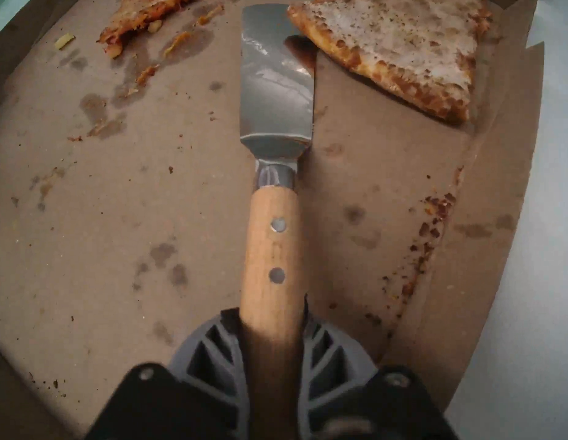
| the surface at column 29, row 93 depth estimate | 9.1 inches |
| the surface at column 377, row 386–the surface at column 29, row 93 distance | 13.5 inches |
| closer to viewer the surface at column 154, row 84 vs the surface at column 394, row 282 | the surface at column 394, row 282 |
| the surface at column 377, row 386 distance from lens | 2.7 inches |
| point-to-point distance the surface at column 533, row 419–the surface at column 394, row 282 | 4.0 inches |
